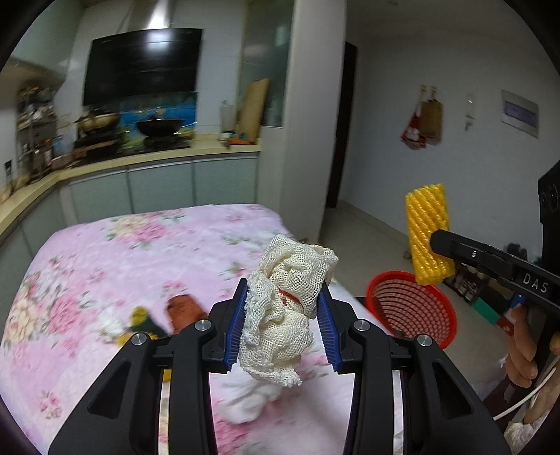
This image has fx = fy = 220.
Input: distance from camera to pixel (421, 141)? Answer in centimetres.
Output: About 148.1 cm.
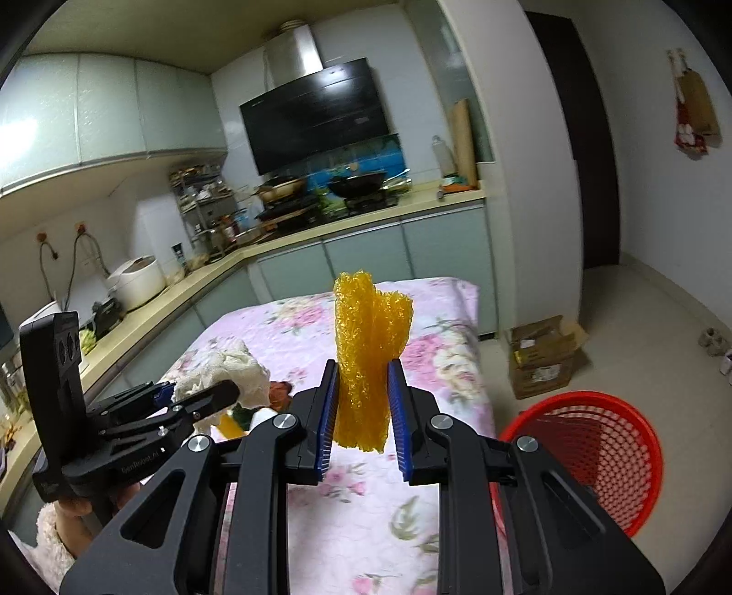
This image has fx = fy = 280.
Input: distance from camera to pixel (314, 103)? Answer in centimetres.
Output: About 132.6 cm.
